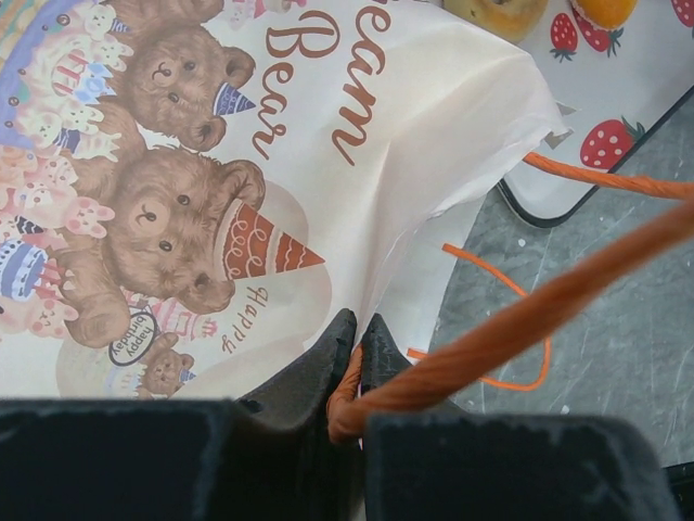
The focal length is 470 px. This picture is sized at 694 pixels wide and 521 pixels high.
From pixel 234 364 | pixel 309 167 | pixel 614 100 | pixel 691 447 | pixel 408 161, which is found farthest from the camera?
pixel 691 447

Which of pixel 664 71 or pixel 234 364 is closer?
pixel 234 364

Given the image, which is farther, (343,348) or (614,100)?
(614,100)

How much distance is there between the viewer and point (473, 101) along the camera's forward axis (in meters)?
0.158

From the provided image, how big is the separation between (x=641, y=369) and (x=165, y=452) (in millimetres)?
520

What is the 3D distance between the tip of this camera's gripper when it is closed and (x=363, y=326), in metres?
0.022

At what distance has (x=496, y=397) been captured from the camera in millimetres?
385

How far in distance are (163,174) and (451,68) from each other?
14.6 cm

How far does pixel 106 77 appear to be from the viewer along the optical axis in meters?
0.233

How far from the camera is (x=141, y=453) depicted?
33mm

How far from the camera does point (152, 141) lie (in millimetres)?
233

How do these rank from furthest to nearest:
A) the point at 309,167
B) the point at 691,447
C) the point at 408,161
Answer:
the point at 691,447, the point at 309,167, the point at 408,161

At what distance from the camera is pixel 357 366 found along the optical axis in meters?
0.101

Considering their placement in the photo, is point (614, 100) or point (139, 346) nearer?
point (139, 346)

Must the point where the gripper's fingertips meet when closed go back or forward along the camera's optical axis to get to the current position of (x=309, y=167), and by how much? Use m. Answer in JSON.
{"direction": "forward", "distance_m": 0.053}

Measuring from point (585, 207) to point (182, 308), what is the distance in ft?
1.179

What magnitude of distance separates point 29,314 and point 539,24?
427mm

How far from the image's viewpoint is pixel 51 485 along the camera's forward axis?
3.2 cm

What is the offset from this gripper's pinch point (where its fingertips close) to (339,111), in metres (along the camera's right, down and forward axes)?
(-0.008, -0.078, 0.040)

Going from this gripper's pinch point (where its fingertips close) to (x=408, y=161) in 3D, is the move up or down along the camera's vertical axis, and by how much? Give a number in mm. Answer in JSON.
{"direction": "up", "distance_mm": 53}

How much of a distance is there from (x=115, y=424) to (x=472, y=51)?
0.165 metres

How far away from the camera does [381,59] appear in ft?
0.584

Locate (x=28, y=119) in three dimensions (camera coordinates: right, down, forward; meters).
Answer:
(-0.151, -0.067, 0.233)

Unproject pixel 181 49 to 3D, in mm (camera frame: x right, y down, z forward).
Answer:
(-78, -100, 227)

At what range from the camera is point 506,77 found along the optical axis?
15.6 centimetres

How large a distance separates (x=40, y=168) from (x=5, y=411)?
0.237 meters

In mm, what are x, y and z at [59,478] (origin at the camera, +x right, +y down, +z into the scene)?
(-19, 15, 32)
